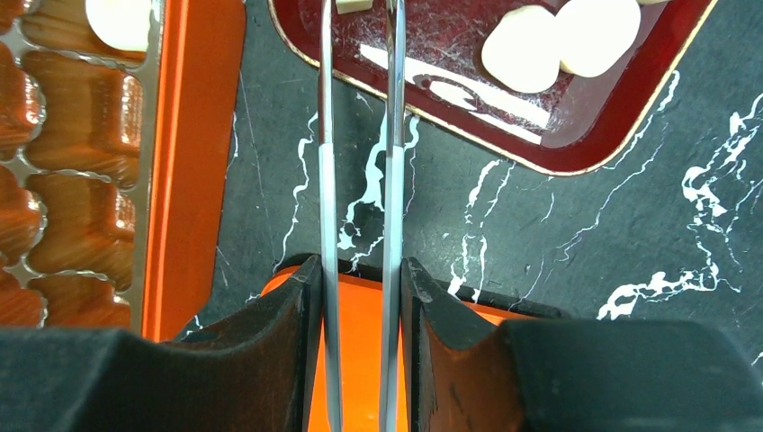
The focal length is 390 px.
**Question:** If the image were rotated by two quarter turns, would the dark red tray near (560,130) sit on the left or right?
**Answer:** Left.

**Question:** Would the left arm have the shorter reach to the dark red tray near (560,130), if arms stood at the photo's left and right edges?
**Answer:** No.

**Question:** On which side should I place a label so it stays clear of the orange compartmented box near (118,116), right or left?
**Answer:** Right.

